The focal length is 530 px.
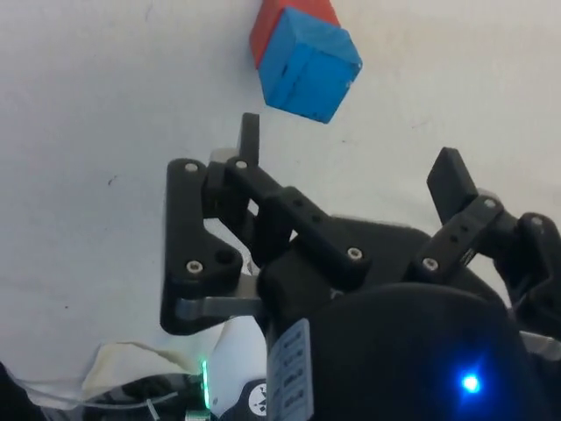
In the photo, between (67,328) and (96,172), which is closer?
(96,172)

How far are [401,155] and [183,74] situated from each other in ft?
0.74

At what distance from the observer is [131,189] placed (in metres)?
0.52

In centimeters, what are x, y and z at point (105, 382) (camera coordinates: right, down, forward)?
(-24.5, 22.6, 74.7)

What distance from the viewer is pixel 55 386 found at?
0.75m

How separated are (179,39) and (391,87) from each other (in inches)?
7.37

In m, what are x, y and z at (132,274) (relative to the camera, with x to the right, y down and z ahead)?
(-0.170, 0.062, 0.609)

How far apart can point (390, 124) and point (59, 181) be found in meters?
0.32

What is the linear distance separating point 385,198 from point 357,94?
0.14 metres

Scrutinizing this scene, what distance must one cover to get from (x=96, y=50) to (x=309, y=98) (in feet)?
0.59

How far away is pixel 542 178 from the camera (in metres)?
0.58

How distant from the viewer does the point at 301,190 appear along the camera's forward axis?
0.55 metres

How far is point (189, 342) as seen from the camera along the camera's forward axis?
68.9 cm

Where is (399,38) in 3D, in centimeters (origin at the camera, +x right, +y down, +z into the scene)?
(9.7, -15.0, 44.3)

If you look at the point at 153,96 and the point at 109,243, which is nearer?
the point at 153,96

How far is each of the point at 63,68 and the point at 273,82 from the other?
185mm

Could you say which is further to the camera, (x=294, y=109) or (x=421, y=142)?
(x=421, y=142)

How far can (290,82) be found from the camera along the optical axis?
13.64 inches

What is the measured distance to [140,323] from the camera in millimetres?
675

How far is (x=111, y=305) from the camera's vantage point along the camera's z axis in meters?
0.64

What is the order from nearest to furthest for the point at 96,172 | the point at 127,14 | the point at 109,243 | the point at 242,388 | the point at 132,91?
the point at 127,14
the point at 132,91
the point at 96,172
the point at 109,243
the point at 242,388

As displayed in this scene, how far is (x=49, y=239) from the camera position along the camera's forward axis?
556mm

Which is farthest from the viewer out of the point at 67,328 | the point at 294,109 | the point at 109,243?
the point at 67,328
